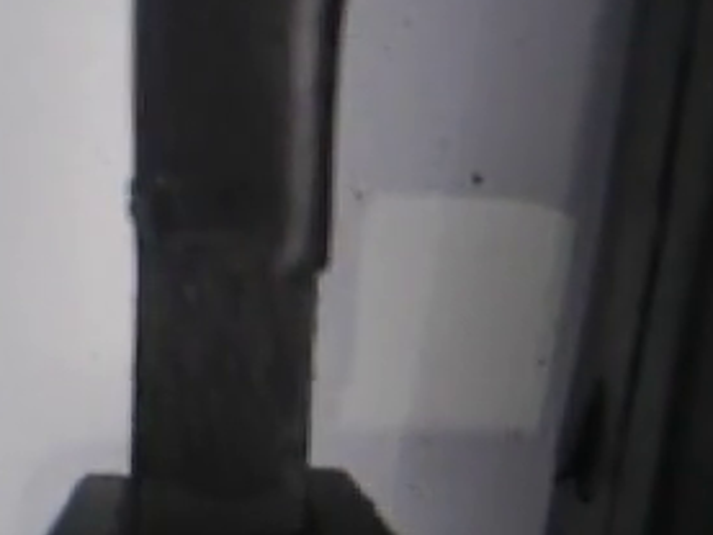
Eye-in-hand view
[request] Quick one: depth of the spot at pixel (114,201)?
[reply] The depth is 153 mm.
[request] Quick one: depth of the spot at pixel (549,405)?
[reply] The depth is 158 mm.
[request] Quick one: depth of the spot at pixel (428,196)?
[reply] The depth is 150 mm.
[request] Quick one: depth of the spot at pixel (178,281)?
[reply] The depth is 97 mm.
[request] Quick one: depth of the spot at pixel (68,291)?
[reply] The depth is 157 mm.
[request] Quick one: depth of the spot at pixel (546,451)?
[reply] The depth is 160 mm.
